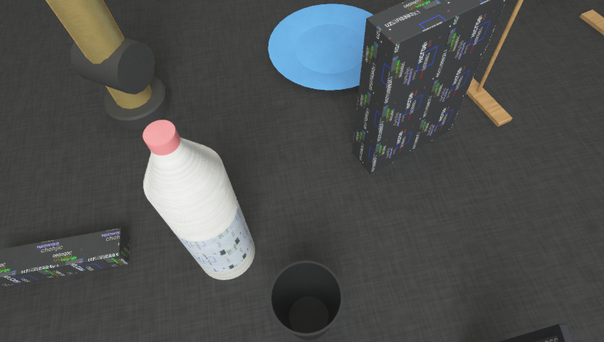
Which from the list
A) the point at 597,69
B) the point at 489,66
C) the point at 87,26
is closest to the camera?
the point at 87,26

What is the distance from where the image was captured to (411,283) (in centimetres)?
59.9

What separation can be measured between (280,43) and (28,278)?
2.046 ft

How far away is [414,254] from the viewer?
2.044 feet

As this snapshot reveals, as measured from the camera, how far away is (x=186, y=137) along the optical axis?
76.1 cm

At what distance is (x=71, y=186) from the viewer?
2.348ft

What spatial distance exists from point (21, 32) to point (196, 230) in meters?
0.82

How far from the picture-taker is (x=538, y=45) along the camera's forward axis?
2.779 ft

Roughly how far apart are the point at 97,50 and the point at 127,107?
137 mm

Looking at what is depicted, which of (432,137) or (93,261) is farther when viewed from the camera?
(432,137)

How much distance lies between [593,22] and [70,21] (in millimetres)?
998

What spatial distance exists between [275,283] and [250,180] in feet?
0.81

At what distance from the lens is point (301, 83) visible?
799 millimetres

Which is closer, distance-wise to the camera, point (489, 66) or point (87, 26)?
point (87, 26)

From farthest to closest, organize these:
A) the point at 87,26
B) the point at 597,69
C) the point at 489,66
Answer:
the point at 597,69
the point at 489,66
the point at 87,26

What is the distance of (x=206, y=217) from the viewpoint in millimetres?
443

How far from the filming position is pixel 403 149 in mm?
692

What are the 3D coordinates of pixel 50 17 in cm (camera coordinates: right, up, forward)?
(-60.1, 36.7, 97.0)

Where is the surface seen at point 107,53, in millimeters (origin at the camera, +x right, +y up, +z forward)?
(-312, 189, 648)

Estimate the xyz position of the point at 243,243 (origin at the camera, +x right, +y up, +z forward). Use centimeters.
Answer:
(-8.1, -10.0, 55.9)

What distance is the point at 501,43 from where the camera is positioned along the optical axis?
0.67 m

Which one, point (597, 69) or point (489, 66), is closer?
point (489, 66)

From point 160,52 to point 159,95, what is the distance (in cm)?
16.8
